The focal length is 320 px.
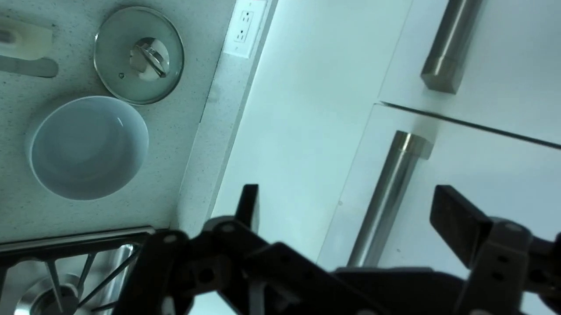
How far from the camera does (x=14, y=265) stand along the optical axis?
0.497m

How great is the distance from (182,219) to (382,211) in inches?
24.35

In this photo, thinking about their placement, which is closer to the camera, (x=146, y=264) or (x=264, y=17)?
(x=146, y=264)

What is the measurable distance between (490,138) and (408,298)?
144 mm

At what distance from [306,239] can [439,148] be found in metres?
0.423

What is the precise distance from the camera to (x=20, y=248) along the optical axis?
516 millimetres

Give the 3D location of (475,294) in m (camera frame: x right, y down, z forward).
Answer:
(0.044, 0.031, 0.074)

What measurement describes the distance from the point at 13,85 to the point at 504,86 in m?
0.575

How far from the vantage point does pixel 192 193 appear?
0.735 metres

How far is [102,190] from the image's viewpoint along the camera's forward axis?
0.550 metres

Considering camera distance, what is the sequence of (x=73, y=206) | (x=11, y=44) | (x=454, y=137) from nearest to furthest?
(x=454, y=137) → (x=11, y=44) → (x=73, y=206)

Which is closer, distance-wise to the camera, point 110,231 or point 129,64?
point 129,64

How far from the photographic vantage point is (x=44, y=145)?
48.3 centimetres

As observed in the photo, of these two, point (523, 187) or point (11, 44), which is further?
point (11, 44)

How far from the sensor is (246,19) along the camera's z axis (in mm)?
682

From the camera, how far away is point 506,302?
0.235 ft

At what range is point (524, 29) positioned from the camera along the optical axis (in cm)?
17.4

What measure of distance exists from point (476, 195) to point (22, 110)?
576 millimetres

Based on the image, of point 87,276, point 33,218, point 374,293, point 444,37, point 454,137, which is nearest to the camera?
point 374,293

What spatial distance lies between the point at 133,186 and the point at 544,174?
660 mm

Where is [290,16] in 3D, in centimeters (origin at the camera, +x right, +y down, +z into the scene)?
(1.6, -28.6, 64.6)

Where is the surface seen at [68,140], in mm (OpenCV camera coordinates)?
(-348, -30, 522)

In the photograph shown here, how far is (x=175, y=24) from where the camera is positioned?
2.001 feet
